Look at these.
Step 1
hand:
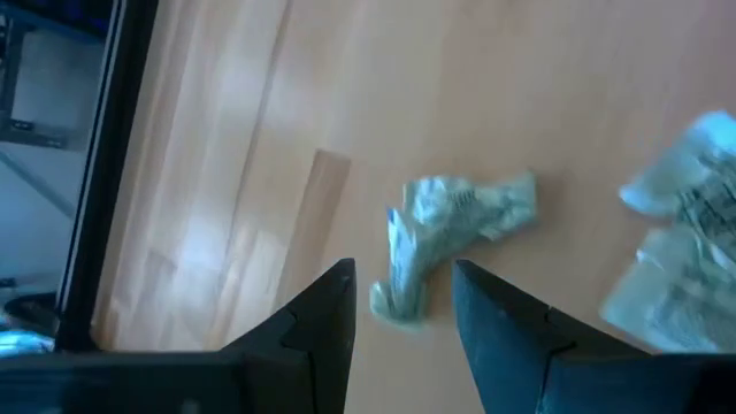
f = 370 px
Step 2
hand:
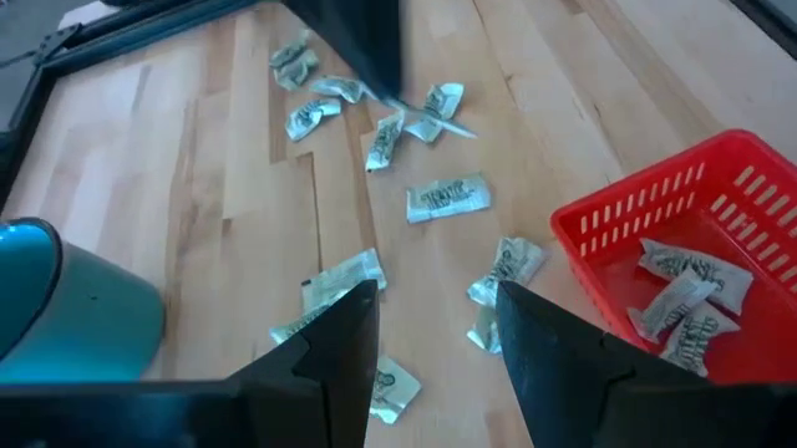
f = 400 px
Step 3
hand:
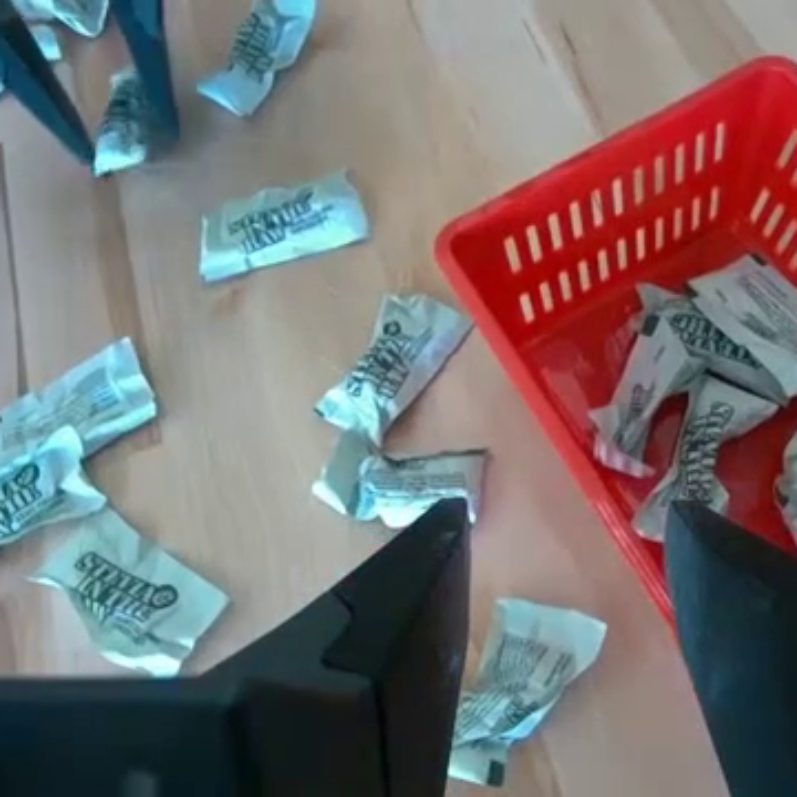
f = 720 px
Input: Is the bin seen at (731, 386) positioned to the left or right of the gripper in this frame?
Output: right
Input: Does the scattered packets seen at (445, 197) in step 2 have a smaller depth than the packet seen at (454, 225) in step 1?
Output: no
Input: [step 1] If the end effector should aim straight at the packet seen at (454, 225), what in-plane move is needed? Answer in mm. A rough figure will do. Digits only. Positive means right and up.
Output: [+22, +1]
